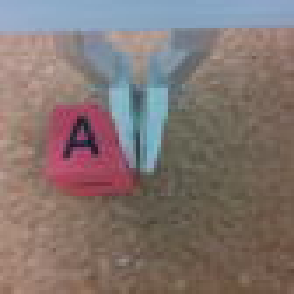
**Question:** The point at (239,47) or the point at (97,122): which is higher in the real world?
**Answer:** the point at (97,122)

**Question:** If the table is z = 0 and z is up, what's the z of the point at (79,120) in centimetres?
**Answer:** approximately 4.3 cm

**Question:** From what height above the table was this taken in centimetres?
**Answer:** approximately 18.6 cm

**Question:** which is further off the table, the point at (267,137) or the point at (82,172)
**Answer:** the point at (82,172)

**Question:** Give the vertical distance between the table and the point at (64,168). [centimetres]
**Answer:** approximately 4.2 cm

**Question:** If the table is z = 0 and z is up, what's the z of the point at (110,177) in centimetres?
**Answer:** approximately 3.1 cm

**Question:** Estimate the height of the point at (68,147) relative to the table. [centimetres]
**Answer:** approximately 4.3 cm

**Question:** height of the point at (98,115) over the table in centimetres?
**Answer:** approximately 4.3 cm

